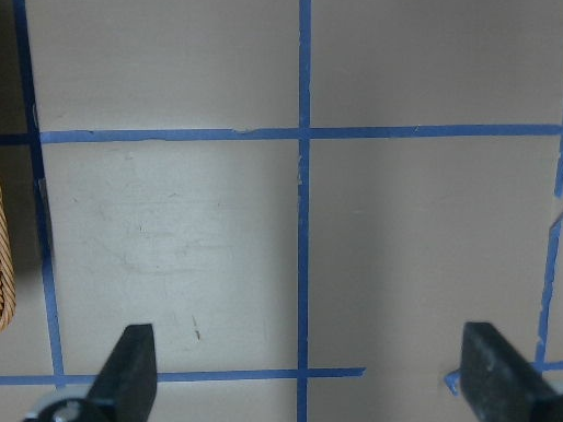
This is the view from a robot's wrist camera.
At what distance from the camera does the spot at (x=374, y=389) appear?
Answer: 20.4in
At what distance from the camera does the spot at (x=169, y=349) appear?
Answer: 19.6in
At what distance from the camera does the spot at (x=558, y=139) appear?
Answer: 18.6in
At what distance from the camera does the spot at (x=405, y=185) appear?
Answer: 18.6in
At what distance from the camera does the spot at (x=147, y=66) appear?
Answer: 17.3in
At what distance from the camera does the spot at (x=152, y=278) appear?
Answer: 18.9in
